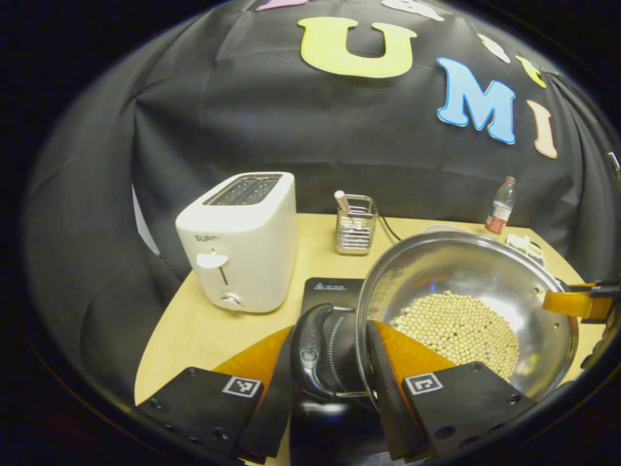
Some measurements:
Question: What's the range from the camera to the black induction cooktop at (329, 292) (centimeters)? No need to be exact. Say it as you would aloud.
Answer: twenty-seven centimetres

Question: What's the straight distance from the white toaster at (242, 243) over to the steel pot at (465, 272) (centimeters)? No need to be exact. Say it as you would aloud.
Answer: twenty-eight centimetres

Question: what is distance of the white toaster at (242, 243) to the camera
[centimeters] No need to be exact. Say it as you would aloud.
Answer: twenty-one centimetres

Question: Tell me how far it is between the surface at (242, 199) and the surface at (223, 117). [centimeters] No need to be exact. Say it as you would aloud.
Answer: thirty-six centimetres

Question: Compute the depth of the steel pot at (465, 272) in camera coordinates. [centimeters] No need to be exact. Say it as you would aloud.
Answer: twenty-two centimetres

